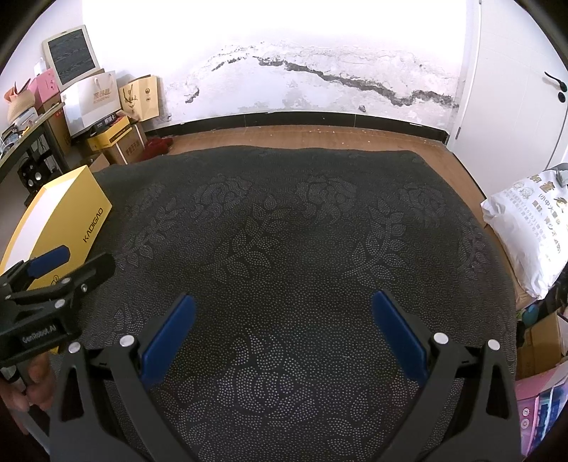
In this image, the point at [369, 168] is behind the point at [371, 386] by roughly 199 mm.
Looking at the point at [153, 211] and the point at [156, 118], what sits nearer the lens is the point at [153, 211].
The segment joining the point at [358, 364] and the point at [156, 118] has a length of 1972 mm.
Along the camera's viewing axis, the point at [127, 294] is 221 mm out.
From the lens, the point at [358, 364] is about 171 mm away.
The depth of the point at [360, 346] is 182 mm.
